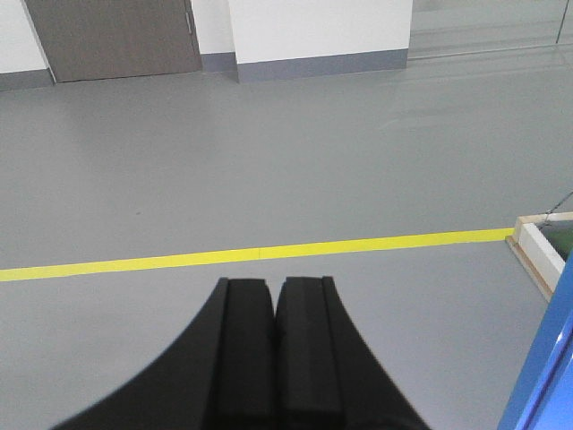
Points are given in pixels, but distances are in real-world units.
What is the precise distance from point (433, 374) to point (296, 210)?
2.428 feet

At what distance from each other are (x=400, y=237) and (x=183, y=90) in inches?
68.88

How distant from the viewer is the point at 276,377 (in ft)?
0.298

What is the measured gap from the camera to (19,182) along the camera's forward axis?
6.538 feet

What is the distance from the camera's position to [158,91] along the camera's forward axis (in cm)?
269.3

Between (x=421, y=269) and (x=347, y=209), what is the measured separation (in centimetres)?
36.3

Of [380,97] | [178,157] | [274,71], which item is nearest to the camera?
[178,157]

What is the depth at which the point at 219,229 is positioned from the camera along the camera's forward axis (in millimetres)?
1572

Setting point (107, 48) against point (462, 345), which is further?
point (107, 48)

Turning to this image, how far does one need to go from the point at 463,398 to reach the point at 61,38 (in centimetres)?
288.7

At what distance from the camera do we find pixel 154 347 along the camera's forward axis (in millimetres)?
1191

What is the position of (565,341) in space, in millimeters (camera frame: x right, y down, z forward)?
(293, 149, 450)

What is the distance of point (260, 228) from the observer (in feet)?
5.092

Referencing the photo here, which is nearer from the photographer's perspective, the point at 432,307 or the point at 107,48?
the point at 432,307

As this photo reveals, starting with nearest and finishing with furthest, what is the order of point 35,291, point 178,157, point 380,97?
point 35,291 < point 178,157 < point 380,97

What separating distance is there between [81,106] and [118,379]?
1952 mm

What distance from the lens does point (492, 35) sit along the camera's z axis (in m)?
2.634

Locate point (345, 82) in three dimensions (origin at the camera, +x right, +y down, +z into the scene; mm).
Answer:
(391, -627, 2504)

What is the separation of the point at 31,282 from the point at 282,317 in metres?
1.578

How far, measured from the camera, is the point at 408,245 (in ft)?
4.603

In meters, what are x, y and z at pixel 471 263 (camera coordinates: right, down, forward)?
(0.571, 0.203, 1.304)

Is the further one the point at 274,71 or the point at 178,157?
the point at 274,71

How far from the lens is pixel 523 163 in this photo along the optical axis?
169.7 cm
